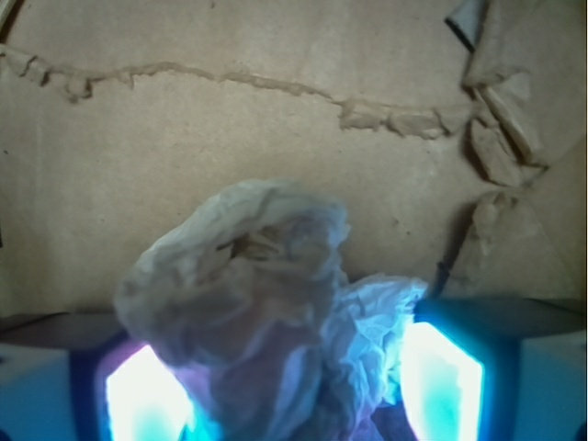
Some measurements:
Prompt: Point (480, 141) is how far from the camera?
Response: The distance between the lens and point (480, 141) is 61 mm.

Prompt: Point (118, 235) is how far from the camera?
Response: The distance between the lens and point (118, 235) is 65 mm.

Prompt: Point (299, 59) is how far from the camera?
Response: The distance between the lens and point (299, 59) is 61 mm.

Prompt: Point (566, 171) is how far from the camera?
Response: The distance between the lens and point (566, 171) is 61 mm.

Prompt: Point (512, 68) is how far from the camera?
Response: The distance between the lens and point (512, 68) is 58 mm.

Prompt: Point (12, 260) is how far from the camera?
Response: The distance between the lens and point (12, 260) is 65 mm.

